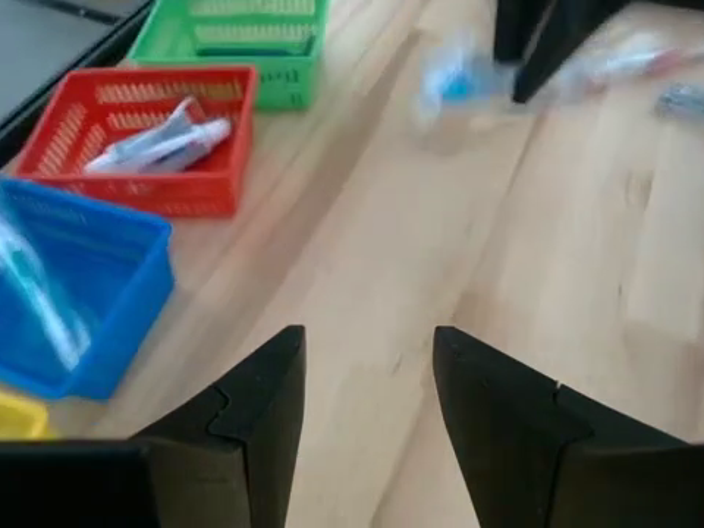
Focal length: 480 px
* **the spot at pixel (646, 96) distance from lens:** 40.4cm
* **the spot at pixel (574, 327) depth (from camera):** 29.5cm
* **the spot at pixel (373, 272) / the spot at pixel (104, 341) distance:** 16.7cm
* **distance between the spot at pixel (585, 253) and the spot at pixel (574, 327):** 5.8cm
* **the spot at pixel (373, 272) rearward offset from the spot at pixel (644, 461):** 27.3cm
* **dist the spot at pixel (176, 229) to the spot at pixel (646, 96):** 39.4cm
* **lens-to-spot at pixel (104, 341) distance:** 24.0cm
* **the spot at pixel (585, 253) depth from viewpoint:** 32.4cm
